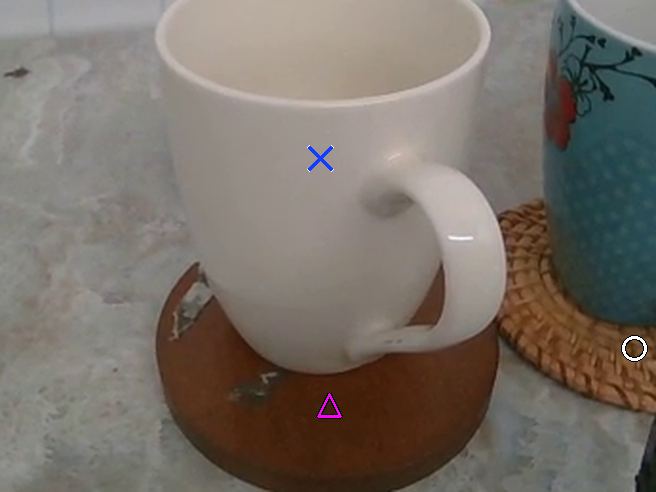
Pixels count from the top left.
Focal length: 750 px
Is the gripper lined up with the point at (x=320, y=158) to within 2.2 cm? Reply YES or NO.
YES.
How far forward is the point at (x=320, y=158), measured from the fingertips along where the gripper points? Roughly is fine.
Around 7 cm to go.
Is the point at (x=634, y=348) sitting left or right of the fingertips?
The point at (x=634, y=348)? right.
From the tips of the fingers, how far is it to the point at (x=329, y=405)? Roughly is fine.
13 cm, roughly.
